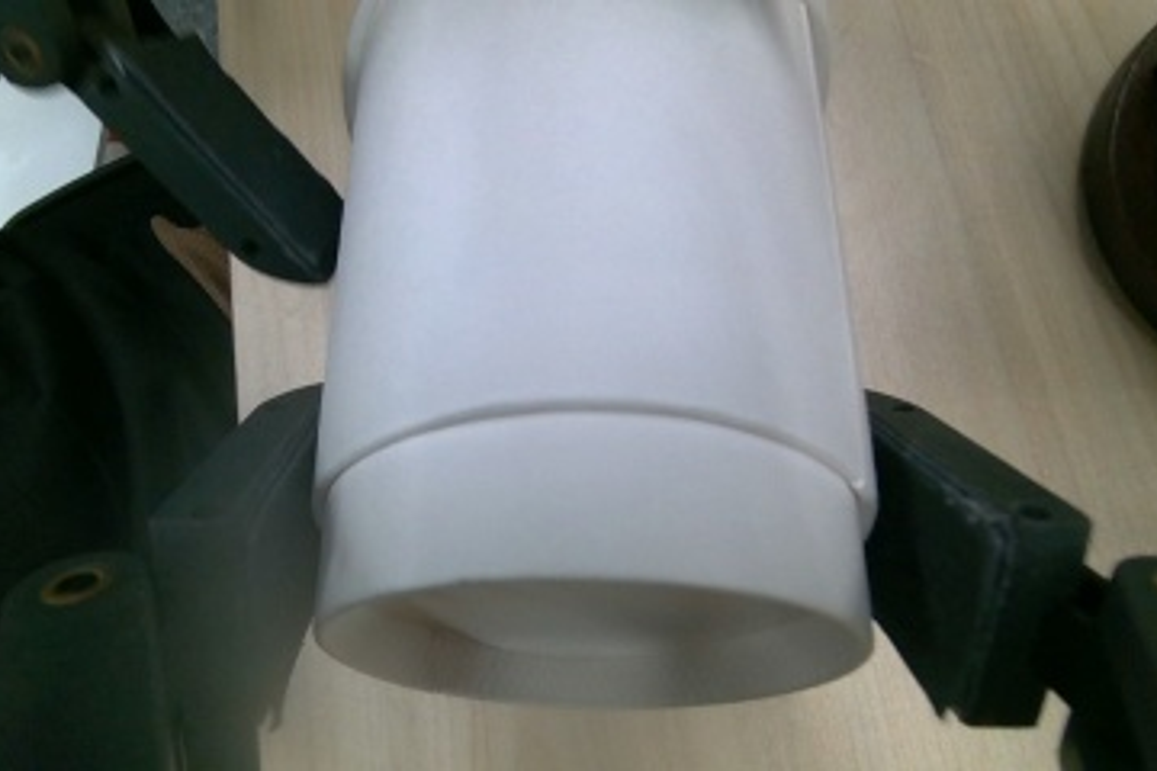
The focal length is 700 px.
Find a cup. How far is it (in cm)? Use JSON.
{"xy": [592, 322], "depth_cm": 5.8}
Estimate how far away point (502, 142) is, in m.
0.067
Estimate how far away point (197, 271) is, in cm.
29.6
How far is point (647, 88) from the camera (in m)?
0.067
